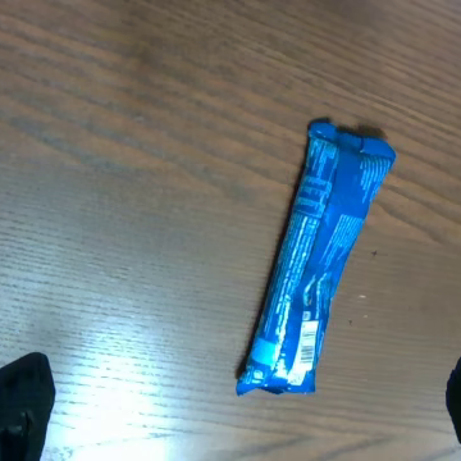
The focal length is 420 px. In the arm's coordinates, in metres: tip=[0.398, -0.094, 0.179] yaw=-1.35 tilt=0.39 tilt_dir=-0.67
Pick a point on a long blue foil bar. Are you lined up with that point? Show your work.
Long blue foil bar: at (351, 159)
Where the gripper would land: (157, 224)
Offset right in the picture ≈ 0.122 m
Offset up in the picture ≈ 0.042 m
Picture right, in the arm's axes = (cos(yaw), sin(yaw)) = (cos(-1.35), sin(-1.35)) = (0.219, -0.976)
Picture up, in the arm's axes = (-sin(yaw), cos(yaw)) = (0.976, 0.219)
Move = offset right × picture right + offset up × picture up = 0.122 × (0.219, -0.976) + 0.042 × (0.976, 0.219) = (0.068, -0.110) m
New position = tip + move = (0.398, -0.094) + (0.068, -0.110) = (0.466, -0.204) m
Distance to move = √(0.068² + (-0.110)²) = 0.129 m
Lined up (within 0.02 m)? 0.129 ≥ 0.02, so no
